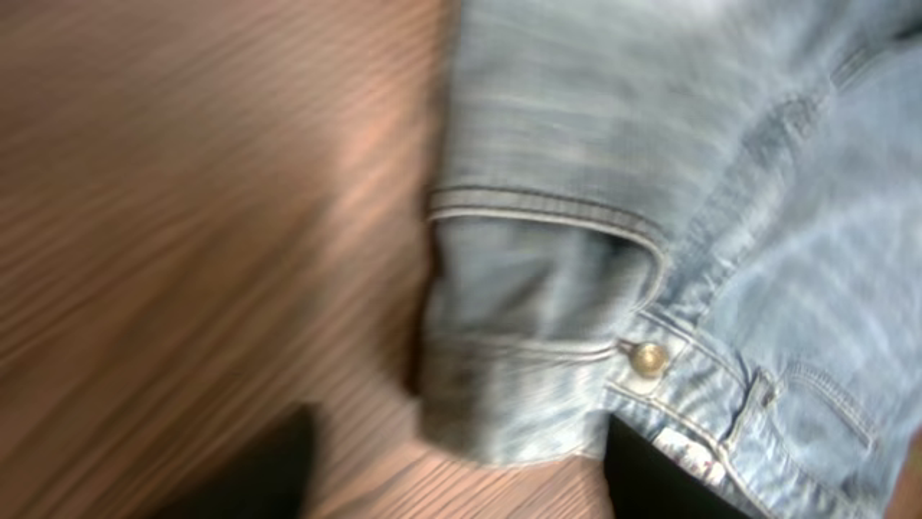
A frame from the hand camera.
### If a vertical line through the gripper splits the frame and I delete the piece lacking the metal button @ column 649, row 353, is it the right or left piece that gets deleted?
left

### If an object at the centre and the metal button @ column 649, row 353 were listed from right to left, would the metal button @ column 649, row 353 be listed before or after the centre object?
before

